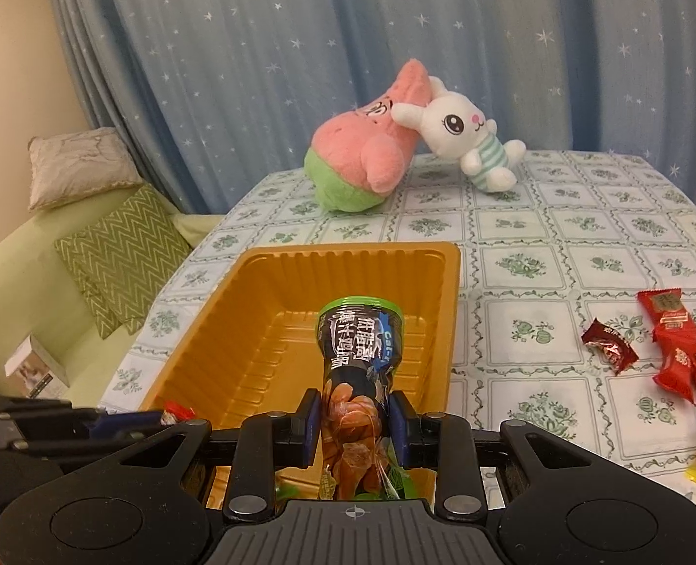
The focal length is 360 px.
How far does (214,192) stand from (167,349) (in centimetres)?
99.3

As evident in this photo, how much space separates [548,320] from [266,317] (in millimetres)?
268

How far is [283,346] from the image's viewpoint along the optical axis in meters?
0.34

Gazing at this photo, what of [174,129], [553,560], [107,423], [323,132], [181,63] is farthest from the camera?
[174,129]

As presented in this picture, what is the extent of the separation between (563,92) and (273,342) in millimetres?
620

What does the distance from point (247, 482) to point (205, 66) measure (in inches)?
44.81

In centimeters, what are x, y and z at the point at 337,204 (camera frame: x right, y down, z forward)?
(-1.4, -10.5, 48.4)

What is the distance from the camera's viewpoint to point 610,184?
444 mm

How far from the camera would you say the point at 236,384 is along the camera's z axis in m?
0.31

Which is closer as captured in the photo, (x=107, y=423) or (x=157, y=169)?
(x=107, y=423)

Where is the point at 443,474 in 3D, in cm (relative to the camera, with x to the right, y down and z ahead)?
(1.9, 3.8, 6.5)

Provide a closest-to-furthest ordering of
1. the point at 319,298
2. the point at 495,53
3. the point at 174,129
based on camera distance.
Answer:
the point at 319,298 < the point at 495,53 < the point at 174,129

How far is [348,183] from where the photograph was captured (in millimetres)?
452

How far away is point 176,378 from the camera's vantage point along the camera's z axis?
253mm

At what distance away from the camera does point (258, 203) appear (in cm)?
62.6

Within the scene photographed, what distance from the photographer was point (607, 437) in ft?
0.62

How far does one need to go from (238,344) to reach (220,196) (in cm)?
104.9

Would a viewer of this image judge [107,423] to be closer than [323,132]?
Yes

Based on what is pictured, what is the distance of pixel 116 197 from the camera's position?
105.9cm

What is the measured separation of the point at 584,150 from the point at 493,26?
309 mm

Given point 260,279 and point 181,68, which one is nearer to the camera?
point 260,279

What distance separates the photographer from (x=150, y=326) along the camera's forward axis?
0.40 m

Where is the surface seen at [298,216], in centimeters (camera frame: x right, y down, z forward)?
(-7.4, -10.0, 54.2)
